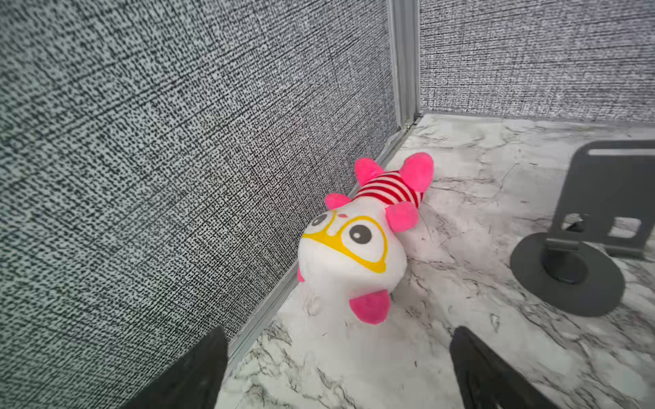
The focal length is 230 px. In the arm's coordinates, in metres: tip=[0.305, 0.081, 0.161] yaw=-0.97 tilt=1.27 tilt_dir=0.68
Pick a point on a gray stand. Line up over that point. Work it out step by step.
Gray stand: at (560, 269)
Where the gripper would land: (380, 403)
Gap right in the image ≈ 0.194 m
Gap up in the image ≈ 0.089 m
Image right, in the arm's axes = (cos(yaw), sin(yaw)) = (cos(-0.97), sin(-0.97)) = (0.565, -0.825)
Image up, in the arm's axes = (-sin(yaw), cos(yaw)) = (0.825, 0.565)
Move = gap right × image right + gap up × image up = 0.194 × (0.565, -0.825) + 0.089 × (0.825, 0.565) = (0.183, -0.110) m
Goal = tip + move = (0.305, 0.081) + (0.183, -0.110) = (0.488, -0.029) m
Length of the move = √(0.183² + (-0.110)²) = 0.214 m
Already lined up (within 0.02 m)? 0.214 ≥ 0.02, so no
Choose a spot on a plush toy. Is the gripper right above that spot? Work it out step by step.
Plush toy: at (351, 252)
Where the gripper would land: (380, 403)
Gap right in the image ≈ -0.003 m
Gap up in the image ≈ 0.098 m
Image right, in the arm's axes = (cos(yaw), sin(yaw)) = (cos(-0.97), sin(-0.97)) = (0.565, -0.825)
Image up, in the arm's axes = (-sin(yaw), cos(yaw)) = (0.825, 0.565)
Move = gap right × image right + gap up × image up = -0.003 × (0.565, -0.825) + 0.098 × (0.825, 0.565) = (0.079, 0.058) m
Goal = tip + move = (0.305, 0.081) + (0.079, 0.058) = (0.384, 0.139) m
Length of the move = √(0.079² + 0.058²) = 0.098 m
Lined up (within 0.02 m)? 0.098 ≥ 0.02, so no
